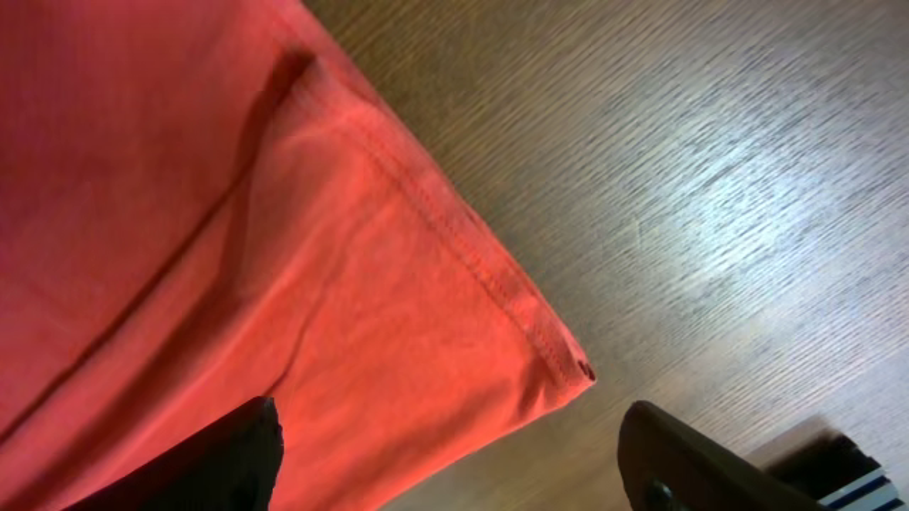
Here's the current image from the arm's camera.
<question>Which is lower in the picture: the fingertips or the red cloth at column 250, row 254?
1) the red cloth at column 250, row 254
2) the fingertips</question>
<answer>2) the fingertips</answer>
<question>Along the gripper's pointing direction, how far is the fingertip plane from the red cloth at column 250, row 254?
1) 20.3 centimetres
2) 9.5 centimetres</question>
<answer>2) 9.5 centimetres</answer>
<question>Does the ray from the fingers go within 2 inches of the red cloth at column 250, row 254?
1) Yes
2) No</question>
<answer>2) No</answer>
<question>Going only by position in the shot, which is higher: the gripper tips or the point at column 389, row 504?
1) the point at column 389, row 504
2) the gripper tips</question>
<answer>2) the gripper tips</answer>
